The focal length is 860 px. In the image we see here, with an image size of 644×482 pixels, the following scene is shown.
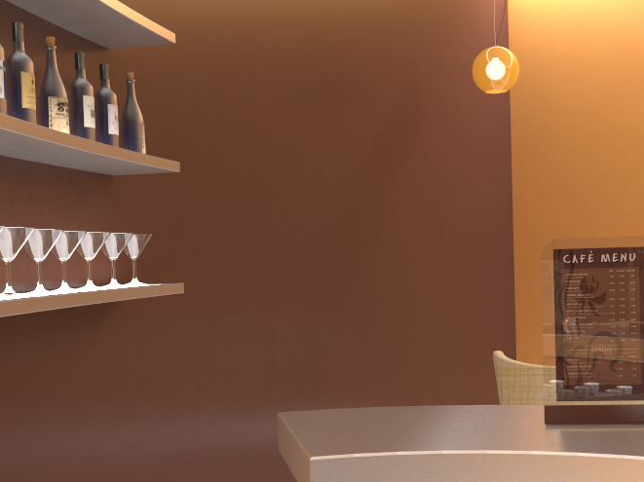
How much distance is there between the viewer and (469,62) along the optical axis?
636cm

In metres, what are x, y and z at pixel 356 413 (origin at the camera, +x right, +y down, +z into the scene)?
(0.08, 0.42, 2.11)

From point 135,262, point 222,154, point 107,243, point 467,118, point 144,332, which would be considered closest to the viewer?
point 107,243

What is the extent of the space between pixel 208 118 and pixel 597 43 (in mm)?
3718

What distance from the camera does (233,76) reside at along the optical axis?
4039mm

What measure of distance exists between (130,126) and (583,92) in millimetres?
4414

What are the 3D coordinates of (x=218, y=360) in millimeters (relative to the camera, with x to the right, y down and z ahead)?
(-455, 530, 3822)

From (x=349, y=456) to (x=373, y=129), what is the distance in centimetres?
380

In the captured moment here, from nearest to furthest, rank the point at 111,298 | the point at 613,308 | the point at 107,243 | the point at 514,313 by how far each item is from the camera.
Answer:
the point at 613,308, the point at 111,298, the point at 107,243, the point at 514,313

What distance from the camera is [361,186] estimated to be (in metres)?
5.16

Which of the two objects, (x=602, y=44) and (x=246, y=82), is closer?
(x=246, y=82)

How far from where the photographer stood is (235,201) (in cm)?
401

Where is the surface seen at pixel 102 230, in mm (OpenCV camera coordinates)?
(-754, -35, 3024)

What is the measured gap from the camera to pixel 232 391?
392 centimetres

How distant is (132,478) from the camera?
3.15 m

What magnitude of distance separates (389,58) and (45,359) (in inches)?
136

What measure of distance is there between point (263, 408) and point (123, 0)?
198cm

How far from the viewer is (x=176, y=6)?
3.61 metres

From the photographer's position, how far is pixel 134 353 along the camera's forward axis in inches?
126

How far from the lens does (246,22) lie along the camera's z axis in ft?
13.7

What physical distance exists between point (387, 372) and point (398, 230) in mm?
909

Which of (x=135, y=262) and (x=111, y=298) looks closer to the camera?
(x=111, y=298)
